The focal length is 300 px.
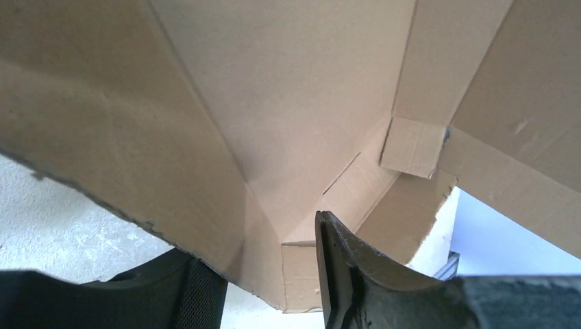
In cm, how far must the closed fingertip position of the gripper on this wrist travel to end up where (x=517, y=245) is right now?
69.6

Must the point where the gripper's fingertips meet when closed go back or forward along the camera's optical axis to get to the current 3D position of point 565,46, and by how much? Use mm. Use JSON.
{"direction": "forward", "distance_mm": 36}

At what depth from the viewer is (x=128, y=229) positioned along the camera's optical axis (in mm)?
172

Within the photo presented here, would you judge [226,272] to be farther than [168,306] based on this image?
Yes

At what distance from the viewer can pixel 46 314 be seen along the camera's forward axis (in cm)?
3.5

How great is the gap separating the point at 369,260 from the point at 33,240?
0.523ft

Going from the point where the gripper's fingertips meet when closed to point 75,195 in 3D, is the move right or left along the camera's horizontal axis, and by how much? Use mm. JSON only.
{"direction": "left", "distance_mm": 106}

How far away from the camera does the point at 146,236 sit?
18.0cm

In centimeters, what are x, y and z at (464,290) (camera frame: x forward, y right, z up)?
(3.3, 1.9, -1.4)

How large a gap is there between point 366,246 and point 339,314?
0.92 inches

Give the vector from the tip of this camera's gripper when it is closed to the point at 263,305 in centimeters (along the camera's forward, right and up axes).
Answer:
(11.7, -2.1, -10.1)

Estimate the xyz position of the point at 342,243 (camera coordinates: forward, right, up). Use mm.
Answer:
(99, 16, -26)

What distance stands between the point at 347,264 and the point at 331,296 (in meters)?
0.027

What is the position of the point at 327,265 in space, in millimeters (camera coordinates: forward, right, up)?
(111, 12, -37)

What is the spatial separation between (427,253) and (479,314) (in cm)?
59.6

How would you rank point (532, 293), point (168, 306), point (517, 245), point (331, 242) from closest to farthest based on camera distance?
point (532, 293)
point (168, 306)
point (331, 242)
point (517, 245)

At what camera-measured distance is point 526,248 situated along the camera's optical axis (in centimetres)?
61.3

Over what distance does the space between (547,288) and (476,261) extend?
793 mm

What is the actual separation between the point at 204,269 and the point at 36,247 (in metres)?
0.112

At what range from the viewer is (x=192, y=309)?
7.6cm

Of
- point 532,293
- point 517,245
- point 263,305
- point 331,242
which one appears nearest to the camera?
point 532,293

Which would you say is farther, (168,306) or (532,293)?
(168,306)

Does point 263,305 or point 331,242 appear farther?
point 263,305

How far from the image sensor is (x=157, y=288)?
61 mm

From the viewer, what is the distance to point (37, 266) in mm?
144

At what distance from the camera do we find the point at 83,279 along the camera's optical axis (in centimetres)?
15.9

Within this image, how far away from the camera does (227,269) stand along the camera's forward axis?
0.113 meters
